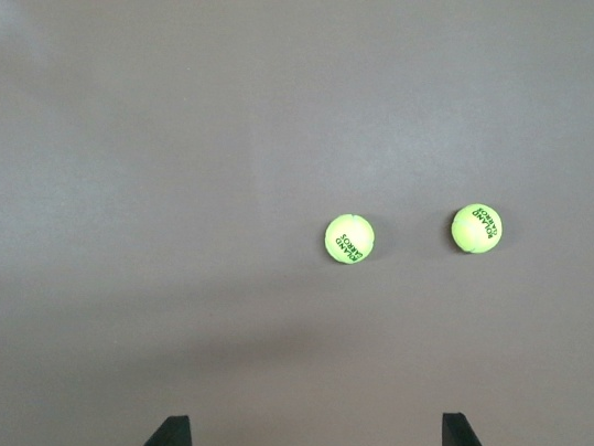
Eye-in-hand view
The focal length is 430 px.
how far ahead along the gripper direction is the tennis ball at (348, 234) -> 16.5 inches
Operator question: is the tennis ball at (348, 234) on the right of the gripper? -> yep
